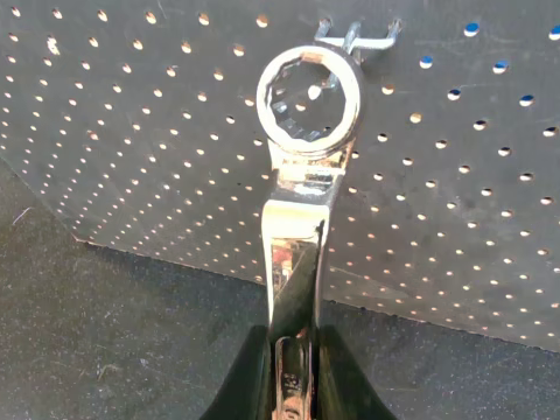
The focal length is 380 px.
Does this frame include the wrench? Answer yes or no.
yes
Where in the image do you see the pegboard, and how far from the camera (in centimeters)?
(503, 175), 16.9 centimeters
Point to the double-prong hook, then give the depth in centimeters.
(357, 36), 14.2 centimeters
How far from the spot at (19, 33) is the spot at (128, 169)? Report lengths in centimeters. Digits only.
9.6
From this vantage point, how far off is the spot at (228, 286)? Report lengths in centimeters. Digits only.
34.0
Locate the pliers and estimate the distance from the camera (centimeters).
pliers not found
